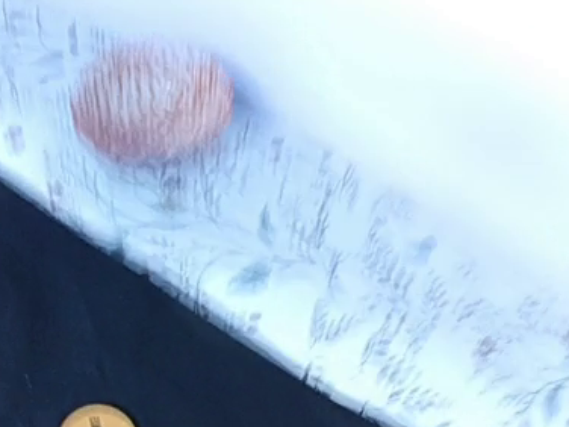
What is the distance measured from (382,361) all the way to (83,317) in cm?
19.6

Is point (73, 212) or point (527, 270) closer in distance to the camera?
point (73, 212)

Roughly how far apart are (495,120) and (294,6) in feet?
0.511

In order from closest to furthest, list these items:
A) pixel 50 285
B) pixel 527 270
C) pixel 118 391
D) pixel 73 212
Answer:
pixel 118 391 → pixel 50 285 → pixel 73 212 → pixel 527 270

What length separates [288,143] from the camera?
419 mm

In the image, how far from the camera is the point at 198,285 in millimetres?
336

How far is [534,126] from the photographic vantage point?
0.303 metres

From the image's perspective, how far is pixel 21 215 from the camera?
33.8cm

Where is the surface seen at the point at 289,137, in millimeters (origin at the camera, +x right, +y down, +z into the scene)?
(5, -63, 423)

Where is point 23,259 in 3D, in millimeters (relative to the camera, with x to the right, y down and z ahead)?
(-178, 30, 320)

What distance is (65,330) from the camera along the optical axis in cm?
29.9

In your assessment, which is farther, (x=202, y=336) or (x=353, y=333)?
(x=353, y=333)

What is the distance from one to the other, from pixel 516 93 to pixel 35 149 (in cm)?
35.1

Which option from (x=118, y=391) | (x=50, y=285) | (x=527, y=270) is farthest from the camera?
(x=527, y=270)

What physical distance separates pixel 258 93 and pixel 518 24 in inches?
8.62

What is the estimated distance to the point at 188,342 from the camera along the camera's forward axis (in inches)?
12.21

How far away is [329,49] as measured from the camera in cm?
35.1

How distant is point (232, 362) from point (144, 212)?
126mm

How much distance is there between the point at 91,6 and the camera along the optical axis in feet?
1.452

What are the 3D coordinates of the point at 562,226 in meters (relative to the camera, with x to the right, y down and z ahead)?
(0.202, 0.007, 0.339)

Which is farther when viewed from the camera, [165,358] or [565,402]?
[565,402]

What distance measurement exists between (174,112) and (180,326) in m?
0.174

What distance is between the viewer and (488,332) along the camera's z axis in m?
0.354
